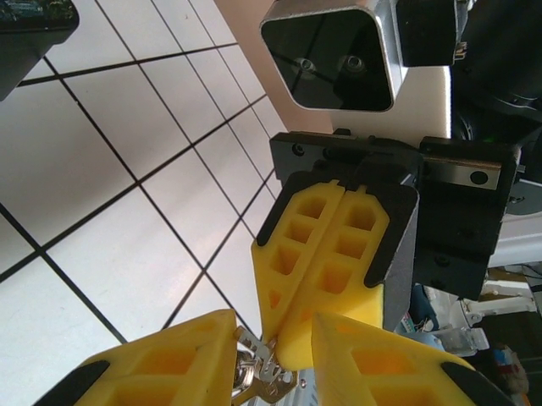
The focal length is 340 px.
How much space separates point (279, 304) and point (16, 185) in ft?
0.626

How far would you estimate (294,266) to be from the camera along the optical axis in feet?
0.380

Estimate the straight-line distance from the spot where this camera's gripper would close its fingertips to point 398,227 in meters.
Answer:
0.052

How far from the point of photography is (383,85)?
0.110 m

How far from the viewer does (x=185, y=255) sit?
0.303 meters

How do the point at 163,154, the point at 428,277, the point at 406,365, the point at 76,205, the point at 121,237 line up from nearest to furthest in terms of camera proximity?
the point at 406,365 → the point at 428,277 → the point at 76,205 → the point at 121,237 → the point at 163,154

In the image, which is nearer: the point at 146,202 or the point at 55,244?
the point at 55,244

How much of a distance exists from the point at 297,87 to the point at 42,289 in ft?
0.612

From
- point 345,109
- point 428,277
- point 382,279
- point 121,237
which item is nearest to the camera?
point 382,279

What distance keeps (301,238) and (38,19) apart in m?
0.162

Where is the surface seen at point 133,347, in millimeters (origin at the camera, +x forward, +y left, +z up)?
(69, 28, -30)

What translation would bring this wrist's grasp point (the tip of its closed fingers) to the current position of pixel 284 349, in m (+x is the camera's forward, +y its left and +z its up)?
(0.011, -0.003, -0.011)

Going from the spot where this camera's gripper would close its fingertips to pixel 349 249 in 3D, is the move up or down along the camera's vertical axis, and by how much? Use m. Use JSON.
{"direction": "up", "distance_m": 0.019}

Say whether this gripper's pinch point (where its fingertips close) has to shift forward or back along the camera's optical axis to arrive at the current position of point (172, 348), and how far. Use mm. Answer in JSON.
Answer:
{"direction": "back", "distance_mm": 23}

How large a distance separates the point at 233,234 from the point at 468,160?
0.278m

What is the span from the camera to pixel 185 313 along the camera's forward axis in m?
0.279

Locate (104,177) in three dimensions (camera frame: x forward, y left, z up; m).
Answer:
(0.261, 0.129, 0.022)

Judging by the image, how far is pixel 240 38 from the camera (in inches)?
24.02

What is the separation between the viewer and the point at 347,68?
0.110 m

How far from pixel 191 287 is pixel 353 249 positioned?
0.213 m

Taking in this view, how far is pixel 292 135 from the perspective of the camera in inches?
6.35

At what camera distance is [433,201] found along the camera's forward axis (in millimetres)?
141

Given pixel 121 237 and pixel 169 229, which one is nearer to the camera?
pixel 121 237

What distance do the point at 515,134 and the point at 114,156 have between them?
28.2cm

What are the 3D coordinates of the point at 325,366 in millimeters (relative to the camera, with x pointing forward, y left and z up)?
(74, -13, -36)

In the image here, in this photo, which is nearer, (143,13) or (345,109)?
(345,109)

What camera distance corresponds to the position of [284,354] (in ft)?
0.345
